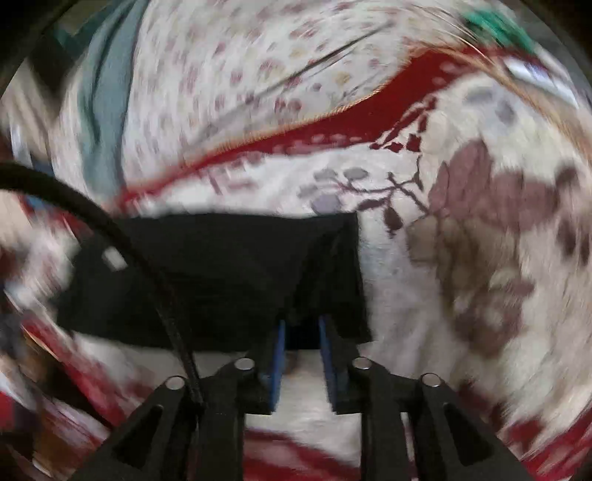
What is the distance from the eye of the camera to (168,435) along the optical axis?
0.138ft

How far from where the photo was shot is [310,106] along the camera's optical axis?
33.2 centimetres

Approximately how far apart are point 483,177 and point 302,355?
0.188 metres

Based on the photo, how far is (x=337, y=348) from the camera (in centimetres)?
8.6

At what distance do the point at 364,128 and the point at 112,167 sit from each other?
0.624m

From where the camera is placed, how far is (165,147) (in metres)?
0.399

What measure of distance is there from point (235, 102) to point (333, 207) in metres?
0.324

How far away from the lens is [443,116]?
6.62 inches

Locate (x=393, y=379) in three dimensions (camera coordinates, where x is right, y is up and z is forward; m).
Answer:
(0.034, -0.042, 0.068)

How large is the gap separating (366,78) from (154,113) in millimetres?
452

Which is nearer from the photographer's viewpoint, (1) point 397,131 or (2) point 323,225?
(2) point 323,225

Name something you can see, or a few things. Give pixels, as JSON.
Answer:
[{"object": "black pants", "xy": [207, 274]}, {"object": "red-and-white blanket", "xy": [426, 303]}]

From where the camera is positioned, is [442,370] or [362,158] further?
[362,158]

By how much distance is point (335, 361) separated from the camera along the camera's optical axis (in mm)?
79

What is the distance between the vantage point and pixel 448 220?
0.154 meters

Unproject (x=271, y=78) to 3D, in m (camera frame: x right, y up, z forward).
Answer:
(-0.048, 0.325, 0.303)

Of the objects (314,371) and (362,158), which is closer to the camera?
(314,371)

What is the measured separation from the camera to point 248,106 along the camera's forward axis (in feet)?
1.112
